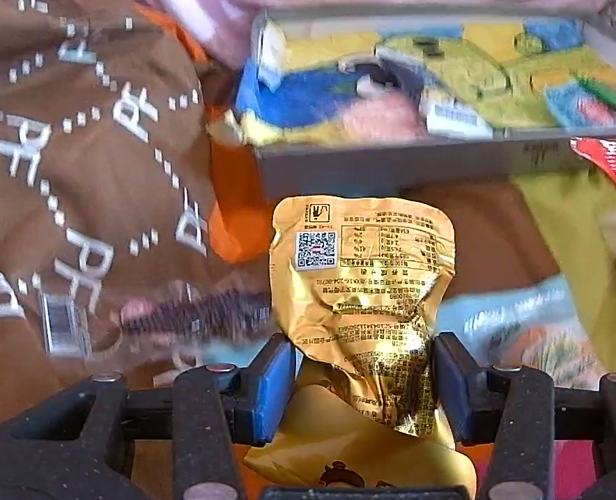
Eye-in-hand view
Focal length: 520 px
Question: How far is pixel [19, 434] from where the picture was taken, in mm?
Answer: Approx. 77 mm.

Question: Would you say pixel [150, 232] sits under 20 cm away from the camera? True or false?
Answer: False.

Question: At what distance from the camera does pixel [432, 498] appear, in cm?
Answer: Approx. 6.2 cm.

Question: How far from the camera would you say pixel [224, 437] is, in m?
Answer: Approx. 0.079 m.

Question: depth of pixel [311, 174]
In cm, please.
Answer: Approx. 29.3 cm.

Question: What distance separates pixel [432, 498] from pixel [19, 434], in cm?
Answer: Approx. 6.8 cm.

